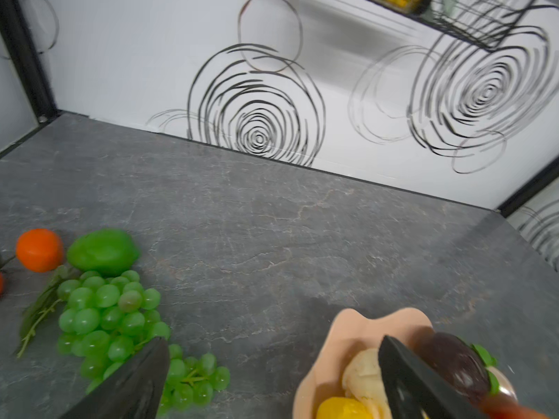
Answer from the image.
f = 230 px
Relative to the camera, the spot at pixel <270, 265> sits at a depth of 13.6 inches.
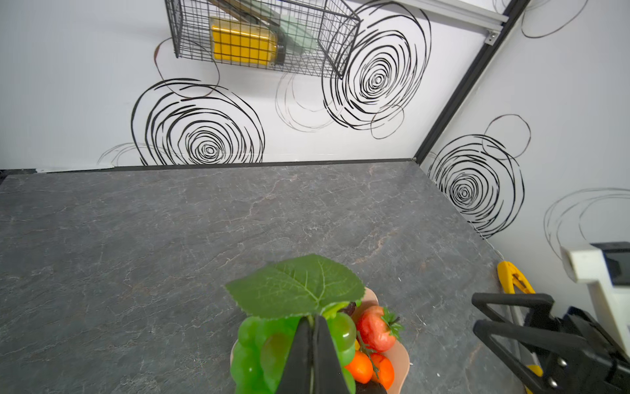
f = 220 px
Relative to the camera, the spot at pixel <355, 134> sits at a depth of 28.6 inches.
